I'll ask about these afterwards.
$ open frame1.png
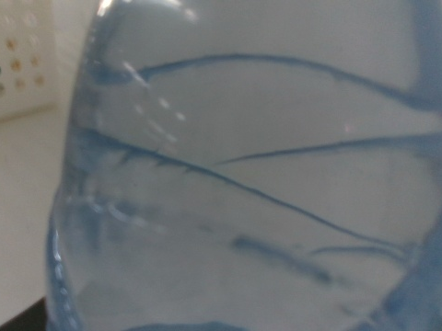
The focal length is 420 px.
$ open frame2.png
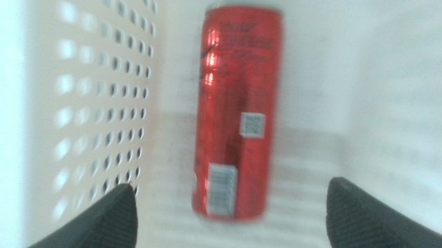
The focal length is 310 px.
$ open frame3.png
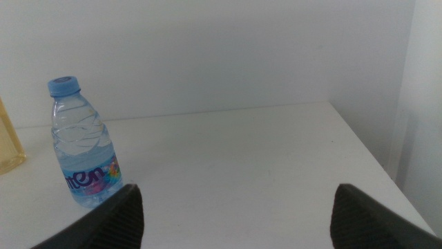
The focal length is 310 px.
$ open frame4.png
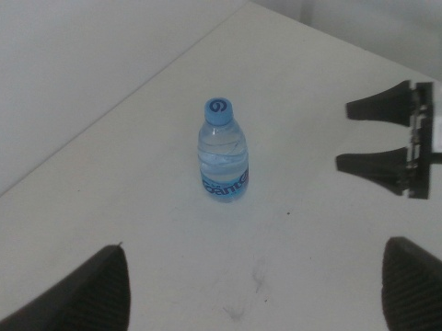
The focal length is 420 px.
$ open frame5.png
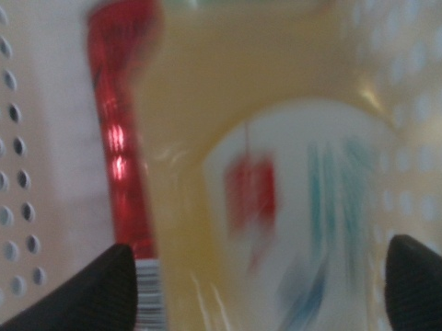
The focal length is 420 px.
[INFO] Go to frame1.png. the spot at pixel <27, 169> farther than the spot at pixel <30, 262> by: 0.061m.
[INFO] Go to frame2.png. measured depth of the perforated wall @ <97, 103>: 0.177m.
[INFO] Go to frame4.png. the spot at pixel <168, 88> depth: 0.729m.
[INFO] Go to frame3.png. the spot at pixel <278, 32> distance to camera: 0.586m.
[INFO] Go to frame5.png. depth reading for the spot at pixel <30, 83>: 0.221m.
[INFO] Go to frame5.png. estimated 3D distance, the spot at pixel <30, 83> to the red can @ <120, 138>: 0.052m.
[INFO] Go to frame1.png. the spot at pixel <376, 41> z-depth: 0.281m.
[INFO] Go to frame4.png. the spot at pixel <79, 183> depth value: 0.626m.
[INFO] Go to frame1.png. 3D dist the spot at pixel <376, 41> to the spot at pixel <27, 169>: 0.240m.
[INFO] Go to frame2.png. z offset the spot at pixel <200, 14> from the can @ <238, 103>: 0.048m.
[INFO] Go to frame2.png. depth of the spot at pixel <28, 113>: 0.133m.
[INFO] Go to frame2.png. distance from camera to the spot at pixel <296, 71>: 0.237m.
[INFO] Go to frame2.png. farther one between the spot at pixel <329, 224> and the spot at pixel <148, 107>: The spot at pixel <148, 107>.
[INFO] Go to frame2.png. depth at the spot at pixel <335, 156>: 0.243m.
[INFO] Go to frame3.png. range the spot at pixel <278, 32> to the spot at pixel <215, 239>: 0.405m.
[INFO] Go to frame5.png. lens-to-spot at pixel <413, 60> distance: 0.221m.
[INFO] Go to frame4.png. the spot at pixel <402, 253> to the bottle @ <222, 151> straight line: 0.389m.
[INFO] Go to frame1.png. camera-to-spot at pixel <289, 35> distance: 0.308m.
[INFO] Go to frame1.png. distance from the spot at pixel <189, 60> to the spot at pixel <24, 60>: 0.132m.
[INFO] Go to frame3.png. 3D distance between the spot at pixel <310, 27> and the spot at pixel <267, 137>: 0.225m.
